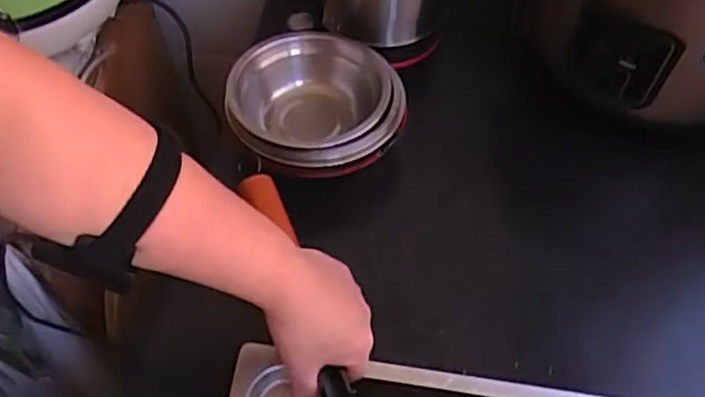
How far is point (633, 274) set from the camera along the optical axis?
2.484ft

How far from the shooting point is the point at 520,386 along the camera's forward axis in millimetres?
522

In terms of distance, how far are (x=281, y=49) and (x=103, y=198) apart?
33.7 centimetres

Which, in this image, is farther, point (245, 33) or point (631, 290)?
point (245, 33)

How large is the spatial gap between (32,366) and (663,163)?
0.679 metres

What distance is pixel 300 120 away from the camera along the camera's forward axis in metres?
0.669

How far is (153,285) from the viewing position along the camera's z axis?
774 mm

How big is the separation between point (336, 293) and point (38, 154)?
22.8 centimetres

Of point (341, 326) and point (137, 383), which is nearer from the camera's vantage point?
point (341, 326)

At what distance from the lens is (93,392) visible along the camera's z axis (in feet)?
2.413

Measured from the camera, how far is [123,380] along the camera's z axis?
0.790m

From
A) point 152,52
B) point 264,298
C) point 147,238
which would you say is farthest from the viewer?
point 152,52

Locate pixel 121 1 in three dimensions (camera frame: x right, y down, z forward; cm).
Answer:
(-26.2, -22.4, 71.9)

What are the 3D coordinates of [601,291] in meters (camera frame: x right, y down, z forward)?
(0.284, 0.107, 0.774)

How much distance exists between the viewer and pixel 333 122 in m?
0.655

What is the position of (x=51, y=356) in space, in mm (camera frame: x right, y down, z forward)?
(-320, 168, 673)

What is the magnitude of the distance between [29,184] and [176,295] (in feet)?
1.598

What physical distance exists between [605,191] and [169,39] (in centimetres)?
52.3

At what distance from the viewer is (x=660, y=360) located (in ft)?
2.544

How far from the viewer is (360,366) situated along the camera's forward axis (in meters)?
0.495

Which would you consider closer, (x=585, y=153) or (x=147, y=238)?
(x=147, y=238)

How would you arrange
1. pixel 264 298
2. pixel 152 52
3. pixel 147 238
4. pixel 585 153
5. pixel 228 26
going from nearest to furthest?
1. pixel 147 238
2. pixel 264 298
3. pixel 585 153
4. pixel 152 52
5. pixel 228 26
